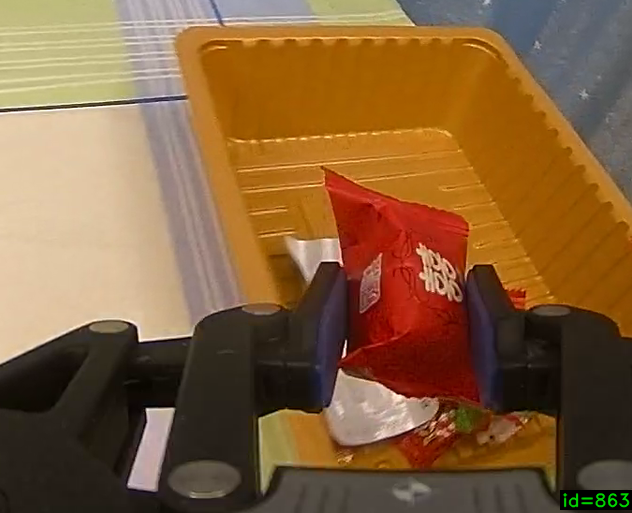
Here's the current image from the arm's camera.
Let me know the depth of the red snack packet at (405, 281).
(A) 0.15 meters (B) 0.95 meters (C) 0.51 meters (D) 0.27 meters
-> (A) 0.15 meters
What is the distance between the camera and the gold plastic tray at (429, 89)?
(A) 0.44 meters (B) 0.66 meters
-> (A) 0.44 meters
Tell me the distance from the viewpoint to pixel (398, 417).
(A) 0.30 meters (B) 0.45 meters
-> (A) 0.30 meters
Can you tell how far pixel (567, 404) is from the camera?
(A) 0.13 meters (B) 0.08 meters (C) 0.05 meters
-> (B) 0.08 meters
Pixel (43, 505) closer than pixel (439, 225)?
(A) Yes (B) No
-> (A) Yes
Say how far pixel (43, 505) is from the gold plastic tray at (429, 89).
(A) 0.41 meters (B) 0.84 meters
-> (A) 0.41 meters
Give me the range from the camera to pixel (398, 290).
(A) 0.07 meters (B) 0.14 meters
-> (B) 0.14 meters
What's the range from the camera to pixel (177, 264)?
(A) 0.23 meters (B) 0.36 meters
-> (B) 0.36 meters
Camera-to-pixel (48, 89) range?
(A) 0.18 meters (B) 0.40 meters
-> (B) 0.40 meters
